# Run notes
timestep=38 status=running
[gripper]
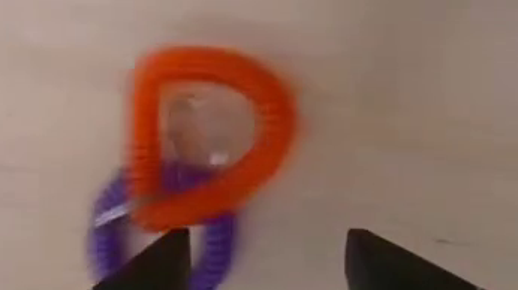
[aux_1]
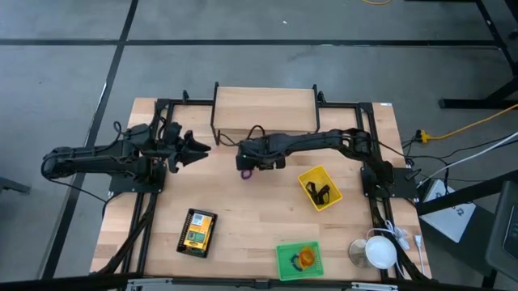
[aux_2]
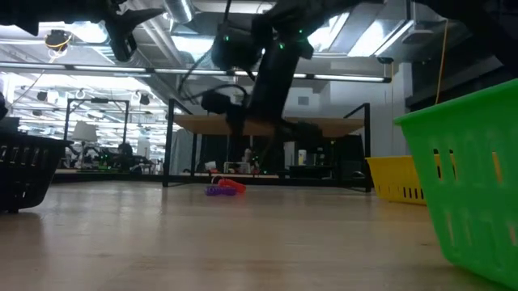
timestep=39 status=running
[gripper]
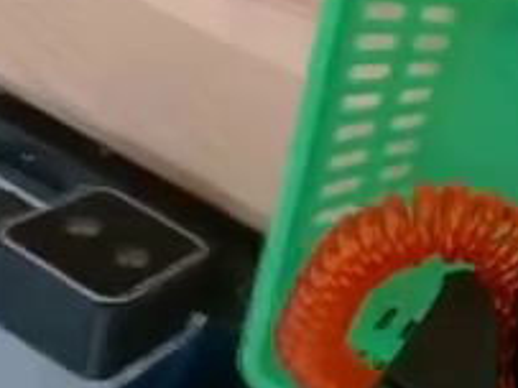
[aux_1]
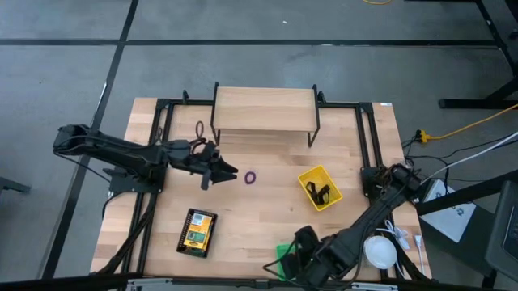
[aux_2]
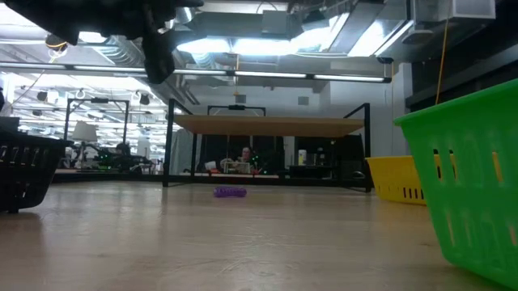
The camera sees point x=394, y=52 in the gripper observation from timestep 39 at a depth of 0.192 meters.
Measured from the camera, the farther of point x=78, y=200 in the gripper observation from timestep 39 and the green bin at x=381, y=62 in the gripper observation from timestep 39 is point x=78, y=200 in the gripper observation from timestep 39.
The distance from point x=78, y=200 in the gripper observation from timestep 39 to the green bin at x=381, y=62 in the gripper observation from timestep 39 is 0.109 meters.
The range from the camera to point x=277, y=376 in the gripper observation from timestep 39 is 0.202 meters.
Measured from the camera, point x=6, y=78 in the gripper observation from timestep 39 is 0.297 meters away.
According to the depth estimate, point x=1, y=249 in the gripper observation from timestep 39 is 0.234 meters from the camera.
